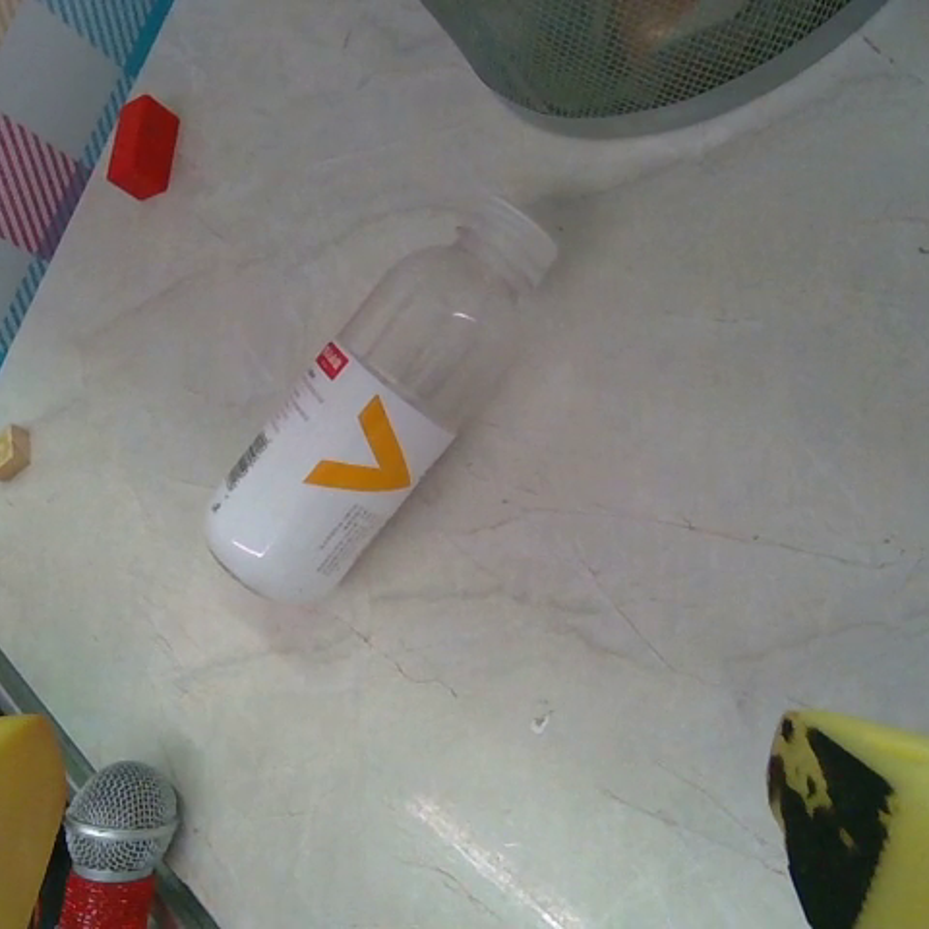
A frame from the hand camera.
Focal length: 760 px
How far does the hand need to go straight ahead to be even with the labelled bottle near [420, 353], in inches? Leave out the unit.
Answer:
8.8
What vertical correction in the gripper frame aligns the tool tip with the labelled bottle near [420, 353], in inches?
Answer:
down: 0.8
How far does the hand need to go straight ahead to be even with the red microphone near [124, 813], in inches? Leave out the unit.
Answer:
6.7
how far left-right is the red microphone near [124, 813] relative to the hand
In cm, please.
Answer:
left: 12.8
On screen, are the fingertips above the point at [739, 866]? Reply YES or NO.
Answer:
YES
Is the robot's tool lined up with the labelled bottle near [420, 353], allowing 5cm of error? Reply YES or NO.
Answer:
YES
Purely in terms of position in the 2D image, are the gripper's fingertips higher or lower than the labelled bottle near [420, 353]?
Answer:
lower
